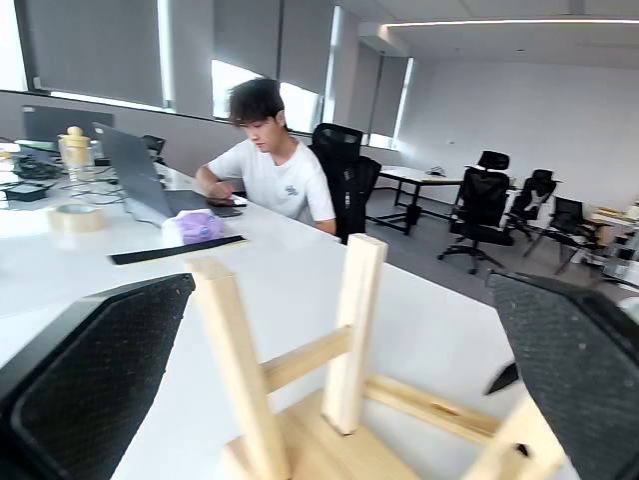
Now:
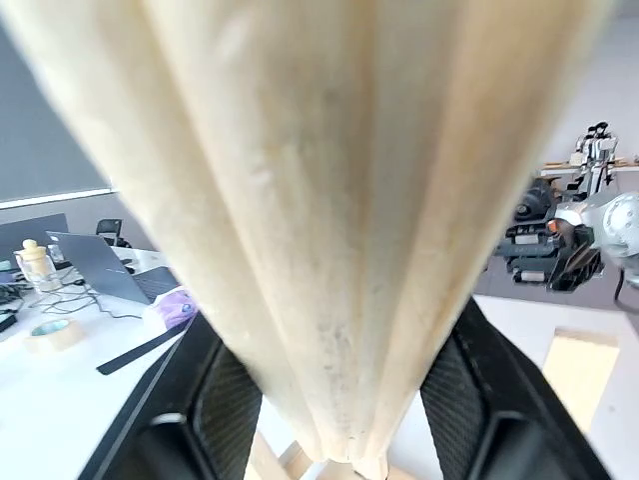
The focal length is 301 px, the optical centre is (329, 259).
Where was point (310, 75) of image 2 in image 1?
out of view
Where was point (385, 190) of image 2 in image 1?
out of view
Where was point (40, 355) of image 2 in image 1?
[60, 231]
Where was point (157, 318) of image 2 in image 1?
[175, 231]
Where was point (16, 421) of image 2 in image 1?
[22, 279]
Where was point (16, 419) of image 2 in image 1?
[22, 277]
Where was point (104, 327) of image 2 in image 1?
[124, 225]
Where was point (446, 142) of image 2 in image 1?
out of view
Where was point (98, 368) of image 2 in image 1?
[110, 257]
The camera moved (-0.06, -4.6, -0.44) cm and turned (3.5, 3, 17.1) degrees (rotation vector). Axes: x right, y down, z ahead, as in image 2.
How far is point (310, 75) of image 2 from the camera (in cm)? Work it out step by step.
Match in image 1: out of view, so can't triangulate
Depth by eye: about 3.3 cm
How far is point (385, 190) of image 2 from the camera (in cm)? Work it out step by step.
Match in image 1: out of view, so can't triangulate
Depth by eye: about 4.1 cm
